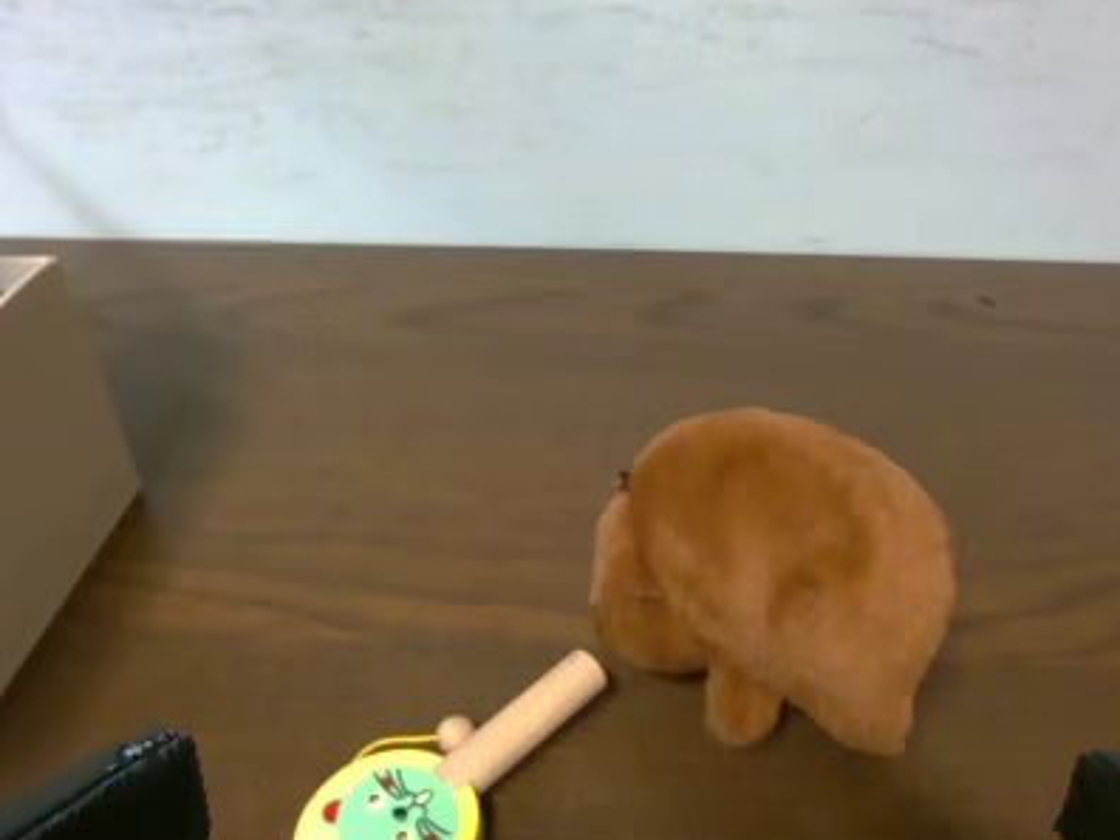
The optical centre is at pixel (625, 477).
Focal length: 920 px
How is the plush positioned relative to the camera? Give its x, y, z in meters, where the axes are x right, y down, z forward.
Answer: 0.040, 0.024, 0.245
